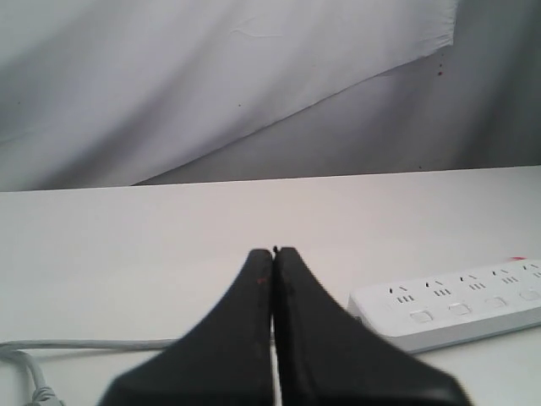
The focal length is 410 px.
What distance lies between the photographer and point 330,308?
83 mm

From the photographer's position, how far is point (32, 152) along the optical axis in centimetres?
75.1

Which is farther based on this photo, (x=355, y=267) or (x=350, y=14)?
(x=350, y=14)

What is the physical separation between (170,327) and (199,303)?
0.132 ft

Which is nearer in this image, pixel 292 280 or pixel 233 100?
pixel 292 280

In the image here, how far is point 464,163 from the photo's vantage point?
1.072 meters

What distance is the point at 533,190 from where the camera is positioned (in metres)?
0.708

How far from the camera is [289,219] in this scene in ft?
1.919

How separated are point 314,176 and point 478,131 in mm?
429

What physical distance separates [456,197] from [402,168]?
37.9 cm

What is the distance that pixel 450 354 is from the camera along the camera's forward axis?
1.210 ft

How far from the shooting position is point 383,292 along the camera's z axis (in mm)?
404

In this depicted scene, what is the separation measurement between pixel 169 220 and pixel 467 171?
0.549 m

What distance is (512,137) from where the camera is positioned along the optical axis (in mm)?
1059

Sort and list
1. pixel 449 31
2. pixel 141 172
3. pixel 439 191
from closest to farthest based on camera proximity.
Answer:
pixel 439 191 → pixel 141 172 → pixel 449 31

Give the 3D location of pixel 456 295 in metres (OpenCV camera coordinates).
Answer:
(0.180, 0.107, 0.404)

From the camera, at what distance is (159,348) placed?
364 mm

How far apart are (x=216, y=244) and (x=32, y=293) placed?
0.659ft

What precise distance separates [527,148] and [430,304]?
87.9 cm

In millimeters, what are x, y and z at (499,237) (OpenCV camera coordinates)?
(308, 71, 563)

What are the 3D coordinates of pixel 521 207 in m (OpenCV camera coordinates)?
(0.389, 0.036, 0.646)

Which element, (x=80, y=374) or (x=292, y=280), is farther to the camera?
(x=80, y=374)

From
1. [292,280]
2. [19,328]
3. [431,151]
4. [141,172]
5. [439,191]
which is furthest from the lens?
[431,151]
